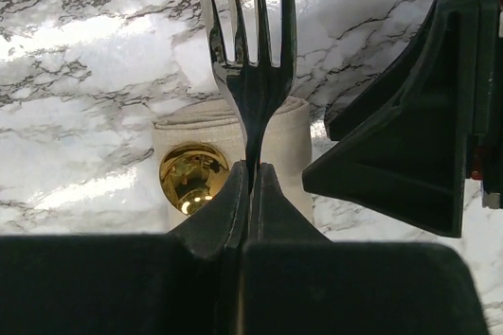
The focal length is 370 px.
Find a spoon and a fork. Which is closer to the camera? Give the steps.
Spoon: at (191, 177), depth ~ 20.4 cm
Fork: at (250, 70), depth ~ 12.4 cm
Depths: 12.4 < 20.4
Answer: fork
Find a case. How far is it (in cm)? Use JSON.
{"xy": [293, 136], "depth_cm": 21.1}
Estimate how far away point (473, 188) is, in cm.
29.0
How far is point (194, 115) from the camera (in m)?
0.211
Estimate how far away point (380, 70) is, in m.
0.245
